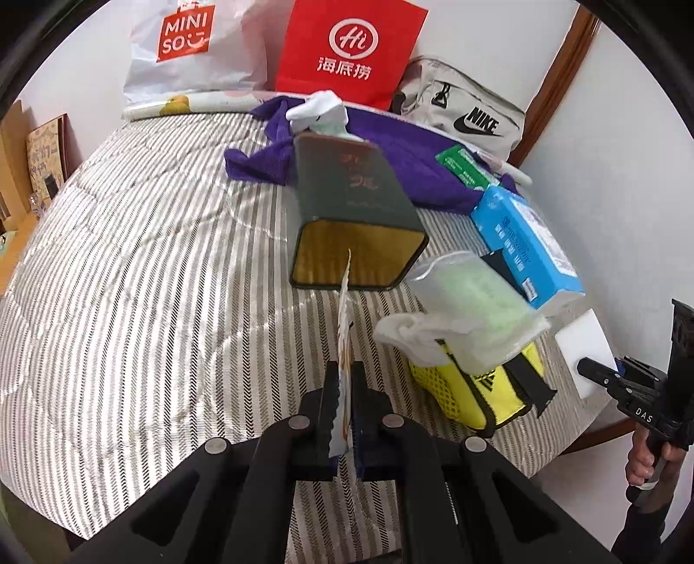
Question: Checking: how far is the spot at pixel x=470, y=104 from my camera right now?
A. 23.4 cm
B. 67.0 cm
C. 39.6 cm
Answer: C

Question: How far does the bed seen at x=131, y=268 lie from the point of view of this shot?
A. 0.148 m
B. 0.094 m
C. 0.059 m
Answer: A

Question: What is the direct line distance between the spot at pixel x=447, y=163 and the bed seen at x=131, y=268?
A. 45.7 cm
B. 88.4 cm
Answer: A

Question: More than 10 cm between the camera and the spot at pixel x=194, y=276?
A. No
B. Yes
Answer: B

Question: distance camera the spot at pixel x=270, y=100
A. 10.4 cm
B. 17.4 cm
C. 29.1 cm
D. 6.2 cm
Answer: C

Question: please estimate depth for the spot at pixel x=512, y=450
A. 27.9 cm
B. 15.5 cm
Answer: B

